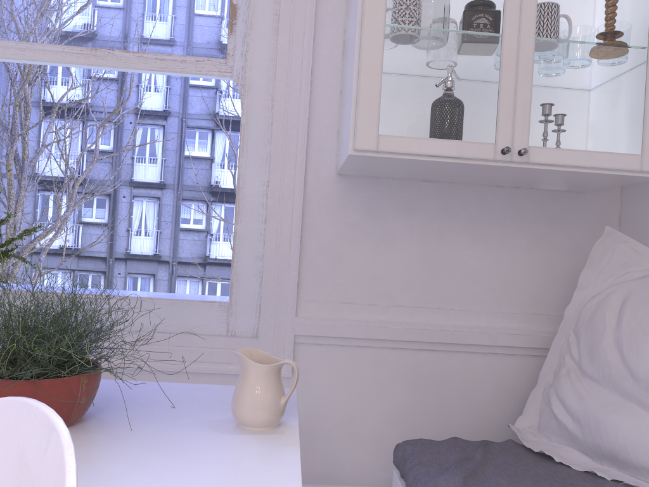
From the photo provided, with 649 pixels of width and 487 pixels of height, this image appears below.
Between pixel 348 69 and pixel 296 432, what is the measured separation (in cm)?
99

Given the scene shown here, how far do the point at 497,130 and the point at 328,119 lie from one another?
573 millimetres

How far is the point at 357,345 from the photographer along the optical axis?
5.84 ft

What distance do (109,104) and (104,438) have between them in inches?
179

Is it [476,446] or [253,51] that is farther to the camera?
[253,51]

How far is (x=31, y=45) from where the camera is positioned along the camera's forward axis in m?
1.87

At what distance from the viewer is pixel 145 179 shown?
5.04 m

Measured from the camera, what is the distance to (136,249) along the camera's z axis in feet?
16.5

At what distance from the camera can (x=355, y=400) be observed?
1790 millimetres

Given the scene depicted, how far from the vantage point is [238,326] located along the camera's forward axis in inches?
71.0

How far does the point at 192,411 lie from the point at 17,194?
276 cm

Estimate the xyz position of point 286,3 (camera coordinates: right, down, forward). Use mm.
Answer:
(-121, -760, 1781)

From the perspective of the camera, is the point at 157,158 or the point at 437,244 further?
the point at 157,158

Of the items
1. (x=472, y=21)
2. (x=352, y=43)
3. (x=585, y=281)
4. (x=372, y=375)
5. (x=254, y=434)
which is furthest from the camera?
(x=372, y=375)

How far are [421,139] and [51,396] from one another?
991mm

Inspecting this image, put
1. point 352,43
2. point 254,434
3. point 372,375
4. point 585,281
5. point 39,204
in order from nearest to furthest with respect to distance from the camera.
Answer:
point 254,434, point 352,43, point 585,281, point 372,375, point 39,204

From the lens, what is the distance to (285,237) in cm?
177

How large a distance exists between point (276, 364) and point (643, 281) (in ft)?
3.44

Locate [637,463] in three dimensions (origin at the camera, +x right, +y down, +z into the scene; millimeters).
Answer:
(728, 512, 1308)

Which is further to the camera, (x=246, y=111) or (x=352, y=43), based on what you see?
(x=246, y=111)

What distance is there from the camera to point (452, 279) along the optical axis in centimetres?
181

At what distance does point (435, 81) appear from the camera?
4.62 ft

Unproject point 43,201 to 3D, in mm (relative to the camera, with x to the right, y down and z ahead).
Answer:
(-2490, -368, 4978)
